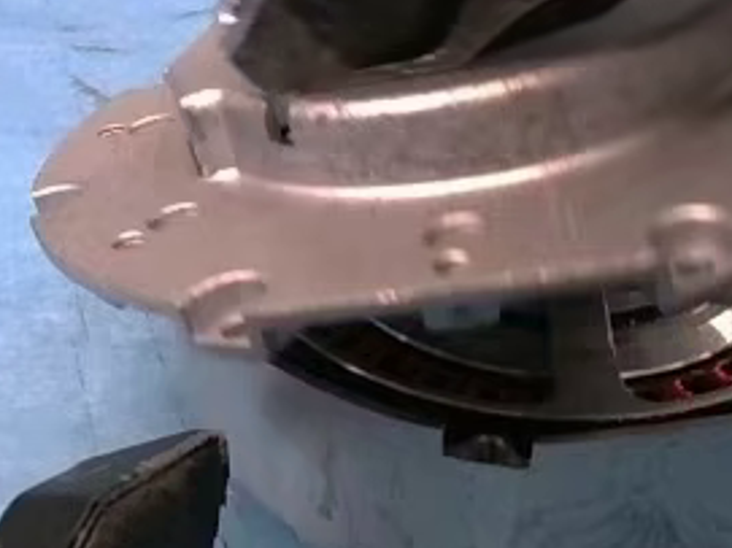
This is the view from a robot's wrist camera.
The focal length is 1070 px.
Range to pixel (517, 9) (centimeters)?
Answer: 8.2 cm or so.
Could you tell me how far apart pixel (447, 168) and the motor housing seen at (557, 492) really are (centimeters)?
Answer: That's roughly 3.1 cm.
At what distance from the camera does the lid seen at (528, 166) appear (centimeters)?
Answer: It's about 9.1 cm away.
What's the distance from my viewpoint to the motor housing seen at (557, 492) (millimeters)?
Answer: Looks like 95 mm.
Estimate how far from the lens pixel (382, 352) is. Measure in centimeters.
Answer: I'd say 10.3 cm.
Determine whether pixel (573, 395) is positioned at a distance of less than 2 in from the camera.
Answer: no
